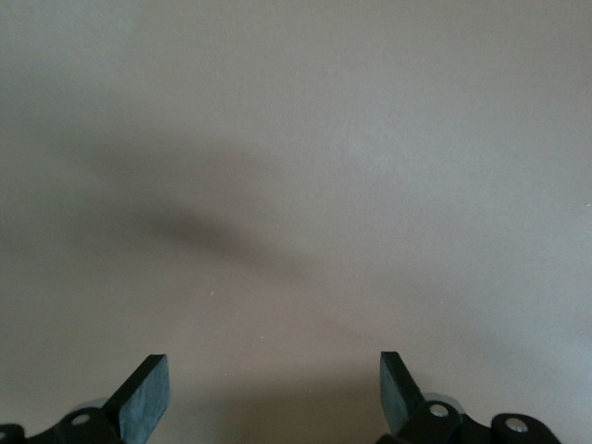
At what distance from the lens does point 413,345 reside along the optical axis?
35.6cm

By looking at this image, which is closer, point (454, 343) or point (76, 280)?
point (76, 280)

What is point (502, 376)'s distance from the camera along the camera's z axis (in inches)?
14.66

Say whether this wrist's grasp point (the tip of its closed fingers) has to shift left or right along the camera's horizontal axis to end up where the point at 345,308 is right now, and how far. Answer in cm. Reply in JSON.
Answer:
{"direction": "right", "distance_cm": 5.5}

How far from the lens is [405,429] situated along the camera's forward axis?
0.095 metres

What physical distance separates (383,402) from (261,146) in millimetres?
218

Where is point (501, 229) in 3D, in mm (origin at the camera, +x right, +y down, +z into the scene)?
(190, 4, 334)

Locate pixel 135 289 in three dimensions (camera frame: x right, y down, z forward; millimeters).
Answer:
(-146, 56, 320)

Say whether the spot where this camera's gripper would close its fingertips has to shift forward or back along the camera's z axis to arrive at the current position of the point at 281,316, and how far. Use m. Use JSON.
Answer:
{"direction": "forward", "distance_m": 0.173}

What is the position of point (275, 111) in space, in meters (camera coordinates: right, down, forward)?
(-0.019, -0.094, 0.294)

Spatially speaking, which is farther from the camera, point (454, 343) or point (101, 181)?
point (454, 343)

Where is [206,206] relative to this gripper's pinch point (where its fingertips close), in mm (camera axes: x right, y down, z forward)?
(-69, -79, 143)

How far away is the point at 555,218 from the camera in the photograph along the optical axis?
13.21 inches

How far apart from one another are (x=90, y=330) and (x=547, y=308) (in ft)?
1.452

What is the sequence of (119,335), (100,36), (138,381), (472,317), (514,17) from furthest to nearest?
(472,317) > (119,335) > (514,17) > (100,36) > (138,381)

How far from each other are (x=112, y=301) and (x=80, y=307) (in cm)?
3.0

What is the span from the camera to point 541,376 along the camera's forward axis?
0.376 metres

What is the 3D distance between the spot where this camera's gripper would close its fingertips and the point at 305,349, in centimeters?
19.2

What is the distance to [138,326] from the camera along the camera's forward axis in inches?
12.93

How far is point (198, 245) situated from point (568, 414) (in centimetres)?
43.4

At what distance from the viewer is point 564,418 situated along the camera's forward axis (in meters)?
0.391

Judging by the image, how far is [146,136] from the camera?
0.953 feet

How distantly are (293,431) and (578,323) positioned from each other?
12.35 inches

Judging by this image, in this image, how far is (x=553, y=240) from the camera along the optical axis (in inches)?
13.42

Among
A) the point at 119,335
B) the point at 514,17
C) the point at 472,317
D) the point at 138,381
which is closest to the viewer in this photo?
the point at 138,381

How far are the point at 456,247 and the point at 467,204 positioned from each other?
41 mm

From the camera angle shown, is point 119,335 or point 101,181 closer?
point 101,181
